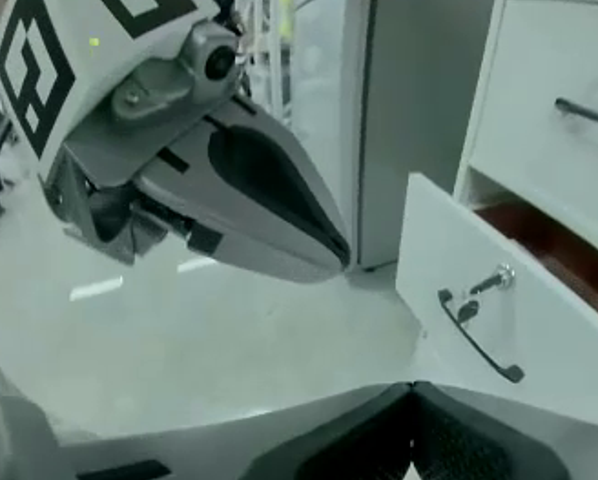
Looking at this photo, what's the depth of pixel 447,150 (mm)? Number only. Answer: 596
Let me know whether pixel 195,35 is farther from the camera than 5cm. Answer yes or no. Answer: Yes.
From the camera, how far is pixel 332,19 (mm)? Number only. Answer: 443
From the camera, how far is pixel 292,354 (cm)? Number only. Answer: 65.1
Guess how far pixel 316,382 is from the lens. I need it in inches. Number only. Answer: 23.2
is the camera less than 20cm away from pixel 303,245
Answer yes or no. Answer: Yes.
